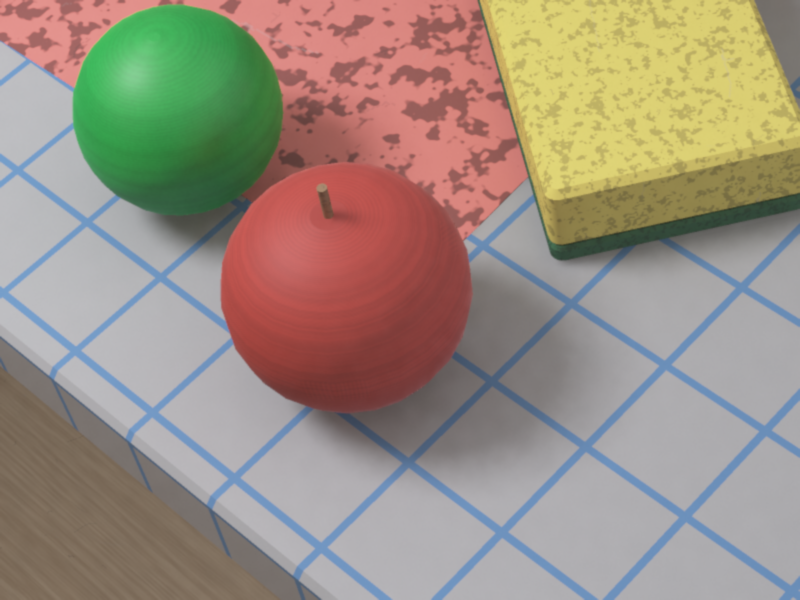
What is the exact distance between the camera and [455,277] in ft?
1.52

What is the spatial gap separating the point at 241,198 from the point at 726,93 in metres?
0.14

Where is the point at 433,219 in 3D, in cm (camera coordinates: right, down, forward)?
(0.8, -1.9, 46.4)

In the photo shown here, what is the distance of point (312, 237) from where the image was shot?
45.4 cm

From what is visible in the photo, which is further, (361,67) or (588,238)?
(361,67)

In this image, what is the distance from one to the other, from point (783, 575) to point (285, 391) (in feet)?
0.41

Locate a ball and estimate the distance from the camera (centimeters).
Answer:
(177, 110), 49.5 centimeters

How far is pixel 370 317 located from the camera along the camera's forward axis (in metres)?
0.45

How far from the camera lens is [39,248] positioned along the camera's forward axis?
53.8 centimetres

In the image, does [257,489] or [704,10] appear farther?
[704,10]

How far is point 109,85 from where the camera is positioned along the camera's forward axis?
1.638ft

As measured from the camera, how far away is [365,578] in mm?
463

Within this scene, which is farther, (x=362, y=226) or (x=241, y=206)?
(x=241, y=206)

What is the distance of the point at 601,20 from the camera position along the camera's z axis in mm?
523

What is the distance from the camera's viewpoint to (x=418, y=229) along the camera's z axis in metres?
0.46

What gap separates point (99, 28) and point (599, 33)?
0.16 metres

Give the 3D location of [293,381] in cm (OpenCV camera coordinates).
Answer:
(-2.5, 1.9, 46.2)
